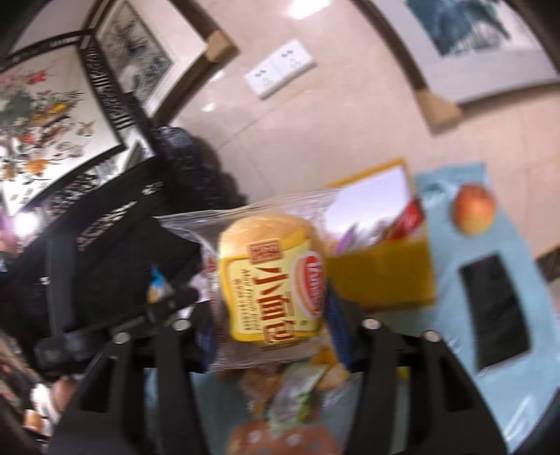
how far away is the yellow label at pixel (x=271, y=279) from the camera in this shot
8.5 centimetres, roughly.
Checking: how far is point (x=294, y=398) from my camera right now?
Around 17.7 centimetres.
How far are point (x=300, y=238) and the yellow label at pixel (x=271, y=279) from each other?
approx 2.0 centimetres
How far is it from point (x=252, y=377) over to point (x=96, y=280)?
Roughly 41.0 centimetres in a straight line.
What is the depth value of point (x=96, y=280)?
It's roughly 35.6 centimetres from the lens.
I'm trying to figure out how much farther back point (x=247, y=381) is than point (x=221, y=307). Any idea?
Roughly 13.5 centimetres.
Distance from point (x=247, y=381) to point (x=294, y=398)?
Estimated: 7.8 centimetres.
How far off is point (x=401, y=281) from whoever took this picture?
It's about 20.7 centimetres away.
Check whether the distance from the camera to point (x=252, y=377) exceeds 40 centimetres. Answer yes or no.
No
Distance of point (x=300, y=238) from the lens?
8.8 centimetres or so.
